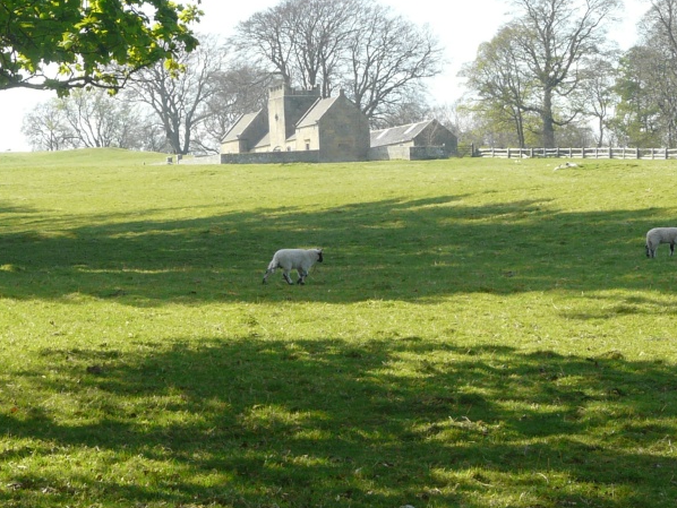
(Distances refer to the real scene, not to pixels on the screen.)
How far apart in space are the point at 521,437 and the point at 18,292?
16074 millimetres

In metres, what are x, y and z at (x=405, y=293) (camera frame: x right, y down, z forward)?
(1.66, 0.98, 24.94)

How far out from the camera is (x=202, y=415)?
12905 mm

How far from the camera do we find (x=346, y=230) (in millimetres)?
39706

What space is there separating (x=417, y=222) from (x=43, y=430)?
101 ft

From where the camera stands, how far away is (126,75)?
17.0 meters

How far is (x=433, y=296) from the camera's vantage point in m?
24.3

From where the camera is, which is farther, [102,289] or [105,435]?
[102,289]

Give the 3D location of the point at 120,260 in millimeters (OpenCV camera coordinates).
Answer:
(-6985, 214, 32471)

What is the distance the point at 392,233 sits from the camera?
38.6 m

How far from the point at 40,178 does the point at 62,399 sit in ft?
210

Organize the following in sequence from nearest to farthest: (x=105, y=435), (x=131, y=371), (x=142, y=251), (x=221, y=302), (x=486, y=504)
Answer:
(x=486, y=504) → (x=105, y=435) → (x=131, y=371) → (x=221, y=302) → (x=142, y=251)

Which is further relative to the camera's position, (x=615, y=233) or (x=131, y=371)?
(x=615, y=233)

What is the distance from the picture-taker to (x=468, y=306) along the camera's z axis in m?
22.9

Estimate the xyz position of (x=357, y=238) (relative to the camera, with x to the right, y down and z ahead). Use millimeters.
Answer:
(695, -592, 37492)

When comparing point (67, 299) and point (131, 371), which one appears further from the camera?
point (67, 299)

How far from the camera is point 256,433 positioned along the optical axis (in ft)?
40.1

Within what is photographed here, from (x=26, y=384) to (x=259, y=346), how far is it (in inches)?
175

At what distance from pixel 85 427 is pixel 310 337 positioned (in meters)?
6.80

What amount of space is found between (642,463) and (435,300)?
12686 millimetres

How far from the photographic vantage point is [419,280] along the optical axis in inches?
1083

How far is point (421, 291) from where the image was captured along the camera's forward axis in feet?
83.1

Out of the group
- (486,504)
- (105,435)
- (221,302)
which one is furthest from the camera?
(221,302)
